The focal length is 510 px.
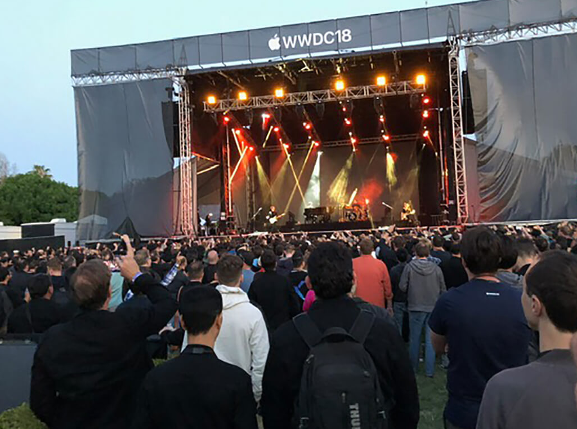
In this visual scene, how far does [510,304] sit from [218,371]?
56.3 inches

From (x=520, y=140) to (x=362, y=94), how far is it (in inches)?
234

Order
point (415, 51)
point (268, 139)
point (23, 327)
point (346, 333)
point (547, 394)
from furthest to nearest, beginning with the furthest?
1. point (268, 139)
2. point (415, 51)
3. point (23, 327)
4. point (346, 333)
5. point (547, 394)

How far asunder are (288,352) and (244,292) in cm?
150

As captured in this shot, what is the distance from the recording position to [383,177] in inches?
1054

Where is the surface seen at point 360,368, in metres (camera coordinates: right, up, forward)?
(0.27, -0.59, 1.92)

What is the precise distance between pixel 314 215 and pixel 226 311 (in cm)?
1993

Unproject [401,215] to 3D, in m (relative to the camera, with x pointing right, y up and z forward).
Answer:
(5.68, -0.05, 25.32)

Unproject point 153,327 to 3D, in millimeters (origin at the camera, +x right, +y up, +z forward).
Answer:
(-711, -598, 2708)

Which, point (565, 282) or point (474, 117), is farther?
point (474, 117)

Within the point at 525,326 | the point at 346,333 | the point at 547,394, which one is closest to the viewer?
the point at 547,394

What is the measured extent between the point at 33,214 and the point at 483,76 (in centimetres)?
2948

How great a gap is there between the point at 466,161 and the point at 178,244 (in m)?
11.6

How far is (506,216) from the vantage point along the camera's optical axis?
17.1 meters

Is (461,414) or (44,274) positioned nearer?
(461,414)

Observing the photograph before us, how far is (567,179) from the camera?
1651 centimetres

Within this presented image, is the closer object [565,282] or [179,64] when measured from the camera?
[565,282]

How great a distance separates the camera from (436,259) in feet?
20.4

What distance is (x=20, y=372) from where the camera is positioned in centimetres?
393

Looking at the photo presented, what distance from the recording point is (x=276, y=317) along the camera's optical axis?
481 cm

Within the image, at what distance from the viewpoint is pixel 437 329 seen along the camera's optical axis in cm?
259

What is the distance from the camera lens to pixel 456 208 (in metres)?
18.0

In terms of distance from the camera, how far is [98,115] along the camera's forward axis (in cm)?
2007
